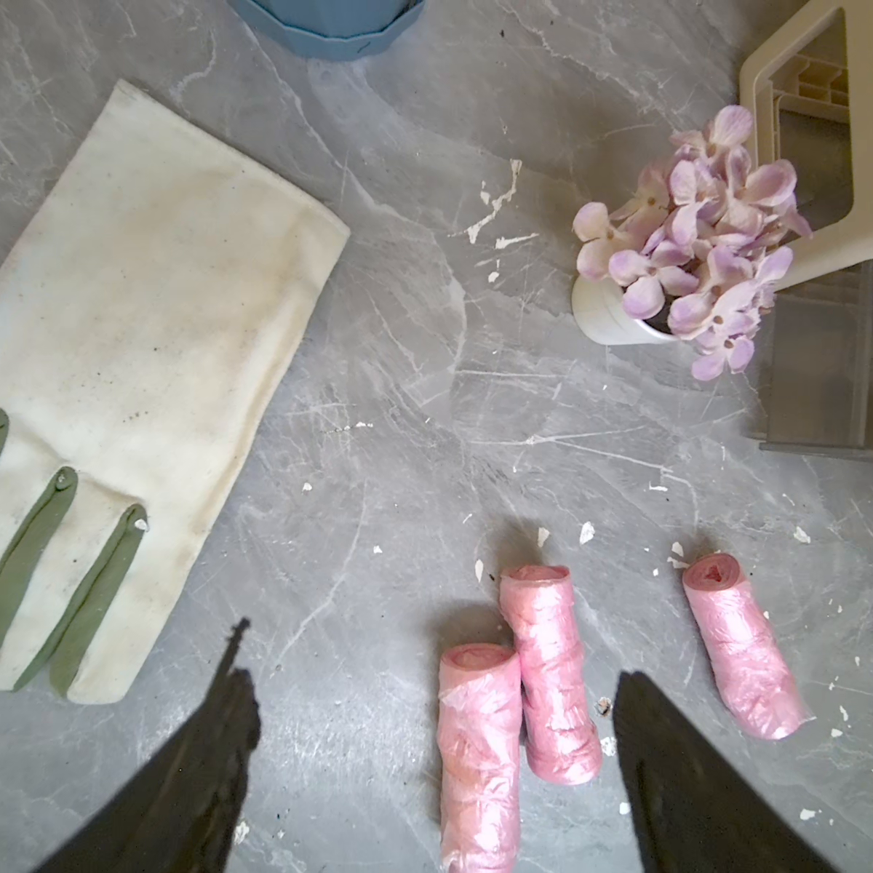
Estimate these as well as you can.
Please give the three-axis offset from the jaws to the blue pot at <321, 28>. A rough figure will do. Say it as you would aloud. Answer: left by six centimetres, up by fourteen centimetres and forward by twenty-five centimetres
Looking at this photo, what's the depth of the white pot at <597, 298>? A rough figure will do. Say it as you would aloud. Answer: twenty-seven centimetres
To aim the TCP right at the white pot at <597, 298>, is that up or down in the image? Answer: up
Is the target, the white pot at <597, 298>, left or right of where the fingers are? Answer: right
